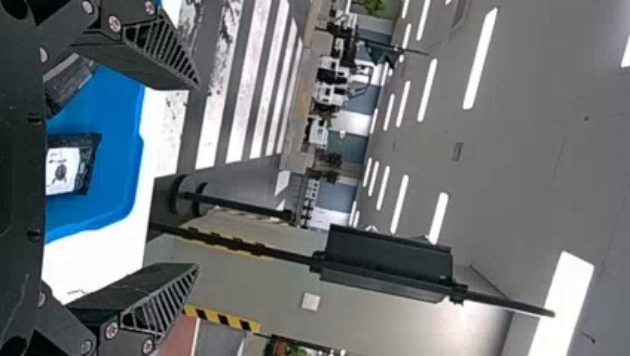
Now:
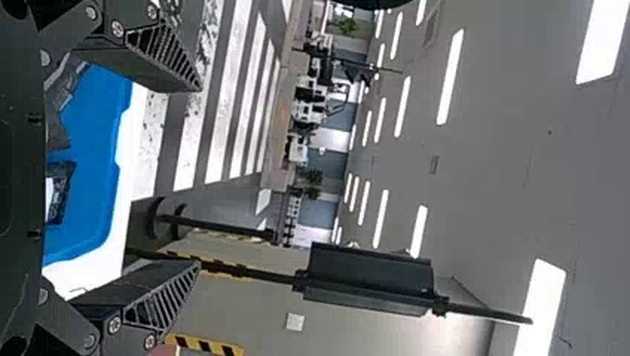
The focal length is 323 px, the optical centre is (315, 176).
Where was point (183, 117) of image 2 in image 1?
[205, 97]
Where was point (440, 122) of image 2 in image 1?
[467, 107]
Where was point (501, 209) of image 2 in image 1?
[527, 199]
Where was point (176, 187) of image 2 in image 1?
[197, 166]
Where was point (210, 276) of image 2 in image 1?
[228, 253]
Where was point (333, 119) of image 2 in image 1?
[355, 102]
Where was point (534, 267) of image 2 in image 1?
[559, 260]
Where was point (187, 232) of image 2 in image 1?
[208, 209]
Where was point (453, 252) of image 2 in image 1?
[474, 241]
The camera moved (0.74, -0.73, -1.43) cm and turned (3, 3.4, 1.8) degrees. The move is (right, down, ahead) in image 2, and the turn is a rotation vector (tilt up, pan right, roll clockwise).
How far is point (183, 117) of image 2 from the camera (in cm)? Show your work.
Match in image 1: (205, 97)
Lens distortion: small
With the camera's turn undone = (205, 97) rotated by (-3, -3.4, -1.8) degrees = (182, 117)
Shift in x = 182 − 183 = -1 px, too small to triangulate
Depth ≈ 253.6 cm
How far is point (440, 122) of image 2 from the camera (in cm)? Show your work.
Match in image 1: (467, 107)
Lens distortion: small
With the camera's turn undone = (467, 107) rotated by (-3, -3.4, -1.8) degrees = (441, 122)
Shift in x = 441 − 440 = 1 px, too small to triangulate
Depth ≈ 439.9 cm
